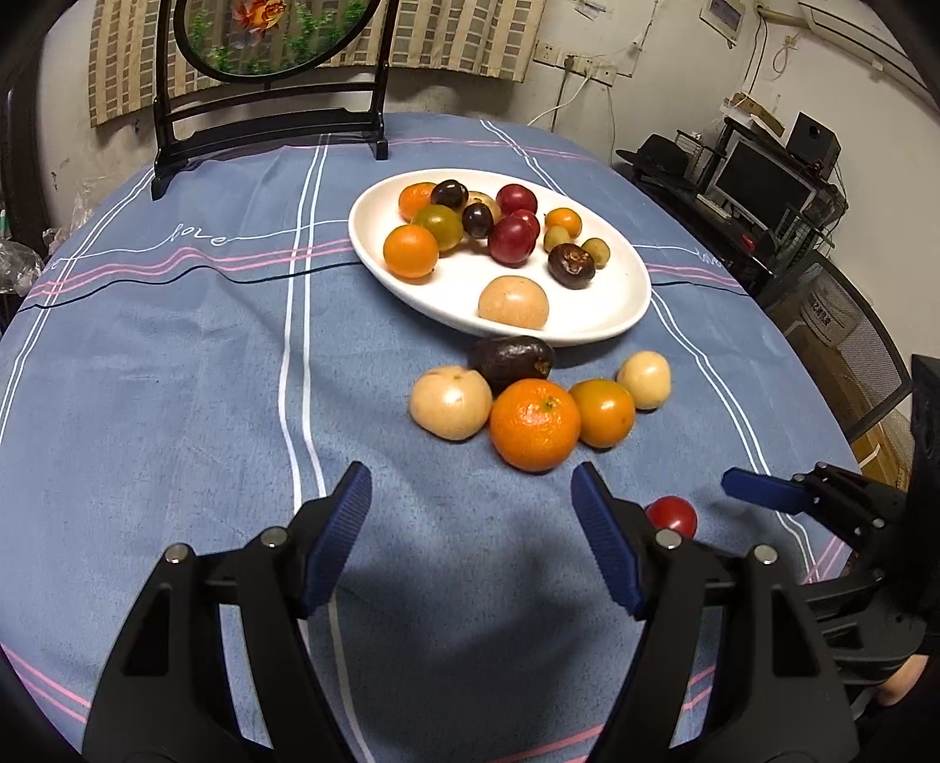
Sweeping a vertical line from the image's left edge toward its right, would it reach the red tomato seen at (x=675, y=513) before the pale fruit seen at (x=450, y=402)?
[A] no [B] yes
A
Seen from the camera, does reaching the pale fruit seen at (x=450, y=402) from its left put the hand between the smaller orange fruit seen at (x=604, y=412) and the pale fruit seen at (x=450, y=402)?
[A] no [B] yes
A
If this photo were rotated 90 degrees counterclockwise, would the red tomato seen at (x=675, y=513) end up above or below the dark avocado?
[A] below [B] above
B
